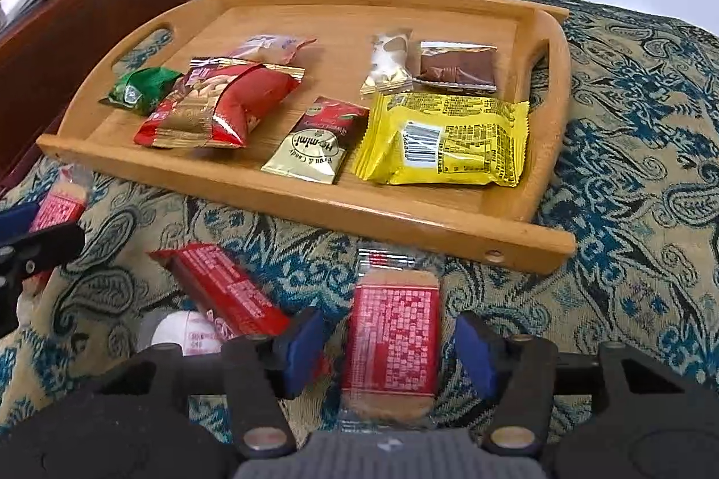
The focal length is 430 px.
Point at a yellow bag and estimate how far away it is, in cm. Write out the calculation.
Pixel: (445, 140)
Endpoints: (364, 137), (527, 141)
Apparent span = sqrt((527 - 364)^2 + (141 - 137)^2) = 163 px
Real span: about 8.2 cm
Depth = focal length * real span / apparent span = 430 * 8.2 / 163 = 21.6 cm
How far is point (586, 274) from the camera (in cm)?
18.4
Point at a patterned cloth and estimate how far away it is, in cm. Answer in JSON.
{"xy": [681, 171], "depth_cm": 22.1}
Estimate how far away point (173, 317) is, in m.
0.167
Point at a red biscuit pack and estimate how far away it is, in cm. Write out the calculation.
Pixel: (393, 344)
Endpoints: (349, 333), (438, 343)
Apparent span = sqrt((438 - 349)^2 + (343 - 333)^2) = 90 px
Real span: about 3.2 cm
Depth = focal length * real span / apparent span = 430 * 3.2 / 90 = 15.3 cm
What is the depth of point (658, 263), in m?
0.183
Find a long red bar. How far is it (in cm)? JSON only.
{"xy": [223, 290], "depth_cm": 16.6}
